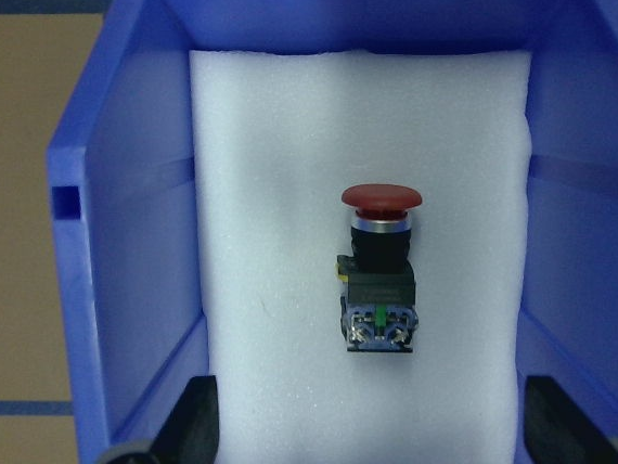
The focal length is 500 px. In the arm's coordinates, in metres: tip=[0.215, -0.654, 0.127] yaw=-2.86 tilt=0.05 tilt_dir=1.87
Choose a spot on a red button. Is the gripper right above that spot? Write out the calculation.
Red button: pixel (381, 270)
Going straight down, the gripper lands at: (362, 298)
Error right in the picture ≈ 0.009 m
Error up in the picture ≈ 0.013 m
Picture right, in the arm's axes = (cos(yaw), sin(yaw)) = (cos(-2.86), sin(-2.86)) = (-0.961, -0.278)
Picture up, in the arm's axes = (-sin(yaw), cos(yaw)) = (0.278, -0.961)
Move = error right × picture right + error up × picture up = 0.009 × (-0.961, -0.278) + 0.013 × (0.278, -0.961) = (-0.005, -0.015) m
New position = tip + move = (0.215, -0.654) + (-0.005, -0.015) = (0.210, -0.669) m
Length of the move = √((-0.005)² + (-0.015)²) = 0.016 m
Lined up (within 0.02 m)? 0.016 < 0.02, so yes
